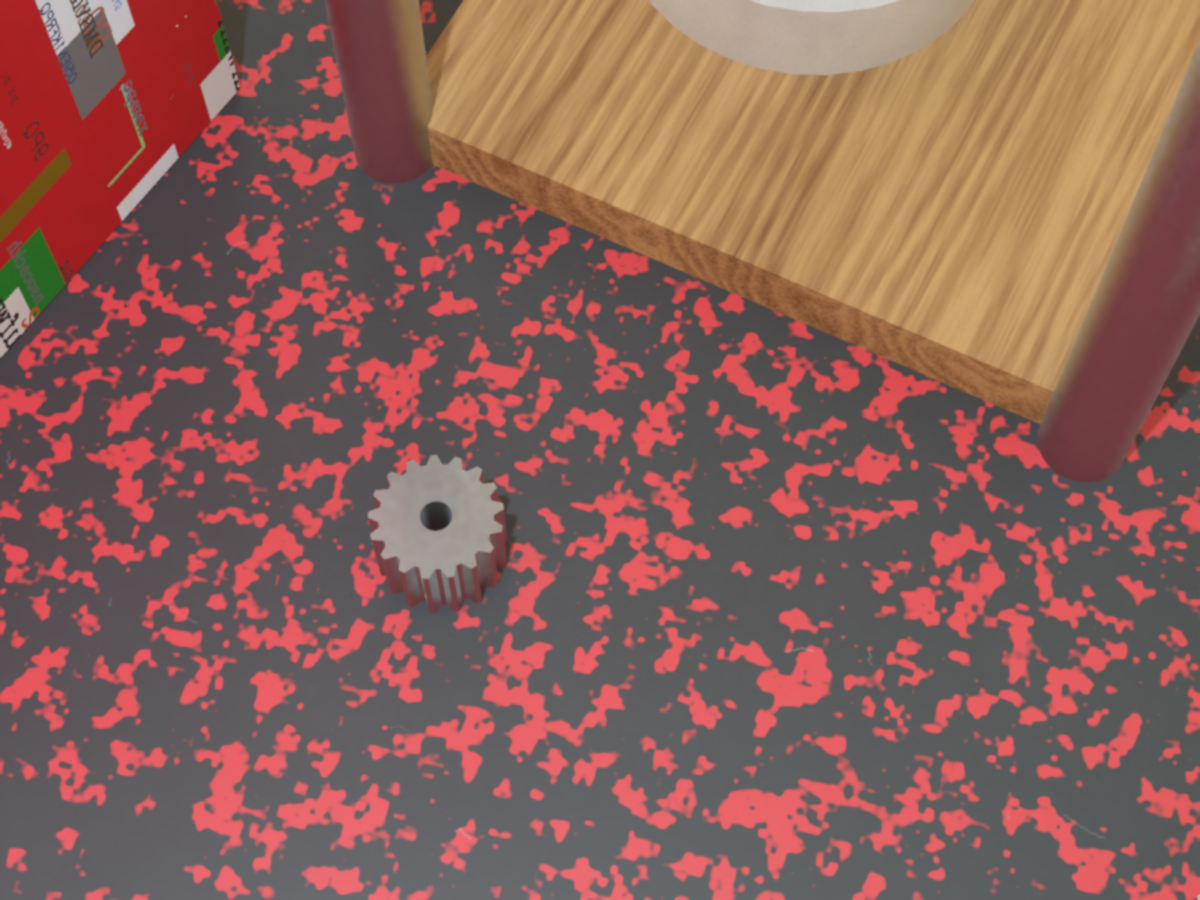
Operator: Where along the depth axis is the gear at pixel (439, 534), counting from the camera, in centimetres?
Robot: 43.8 centimeters.
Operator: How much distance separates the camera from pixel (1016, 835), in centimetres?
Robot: 42.9 centimeters.
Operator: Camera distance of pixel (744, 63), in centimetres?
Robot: 49.7 centimeters.
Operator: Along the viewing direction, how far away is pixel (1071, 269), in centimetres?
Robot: 47.1 centimeters.
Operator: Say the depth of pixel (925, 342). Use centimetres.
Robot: 46.5 centimeters.
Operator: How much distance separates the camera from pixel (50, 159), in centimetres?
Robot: 45.5 centimeters.
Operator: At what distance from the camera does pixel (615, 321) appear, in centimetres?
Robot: 48.4 centimeters.
